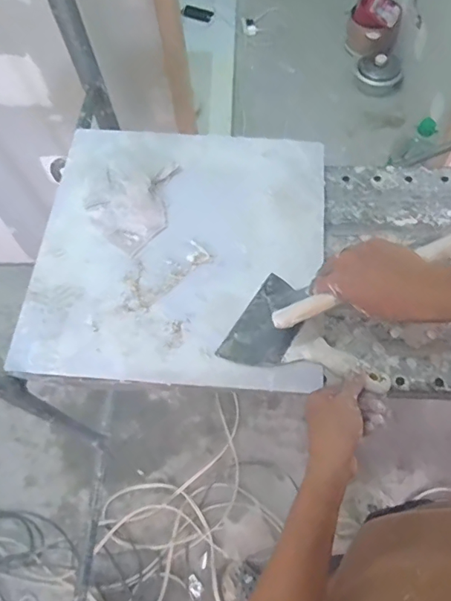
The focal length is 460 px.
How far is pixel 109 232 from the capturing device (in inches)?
27.22

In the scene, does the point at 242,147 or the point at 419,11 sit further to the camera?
the point at 419,11

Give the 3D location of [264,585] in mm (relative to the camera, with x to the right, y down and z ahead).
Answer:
(36, 261, 418)

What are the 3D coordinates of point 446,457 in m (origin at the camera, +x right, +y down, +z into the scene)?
(0.687, 0.485, 1.403)

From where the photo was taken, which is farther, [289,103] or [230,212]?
[289,103]

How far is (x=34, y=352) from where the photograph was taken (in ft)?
2.043

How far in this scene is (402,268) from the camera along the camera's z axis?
18.65 inches

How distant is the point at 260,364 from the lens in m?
0.596

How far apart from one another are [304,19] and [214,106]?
24.28 inches

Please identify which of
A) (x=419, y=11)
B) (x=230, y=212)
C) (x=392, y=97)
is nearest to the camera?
(x=230, y=212)

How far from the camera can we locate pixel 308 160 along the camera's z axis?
73.6 centimetres

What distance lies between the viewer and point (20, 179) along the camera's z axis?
134.0 centimetres

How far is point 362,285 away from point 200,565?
117.0cm

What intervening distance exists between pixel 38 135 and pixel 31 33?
0.973 ft

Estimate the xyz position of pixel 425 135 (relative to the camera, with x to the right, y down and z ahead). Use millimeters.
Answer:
(653, -538, 1489)

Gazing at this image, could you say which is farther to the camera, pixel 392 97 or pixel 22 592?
pixel 392 97

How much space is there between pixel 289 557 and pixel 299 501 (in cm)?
5.2

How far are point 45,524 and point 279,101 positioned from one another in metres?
1.795

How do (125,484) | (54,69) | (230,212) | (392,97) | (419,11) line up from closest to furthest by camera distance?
(230,212), (54,69), (125,484), (419,11), (392,97)

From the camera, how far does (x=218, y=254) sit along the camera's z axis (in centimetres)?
66.6

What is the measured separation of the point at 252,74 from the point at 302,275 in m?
1.605

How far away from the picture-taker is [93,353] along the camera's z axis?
0.623 meters

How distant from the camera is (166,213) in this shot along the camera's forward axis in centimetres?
69.7
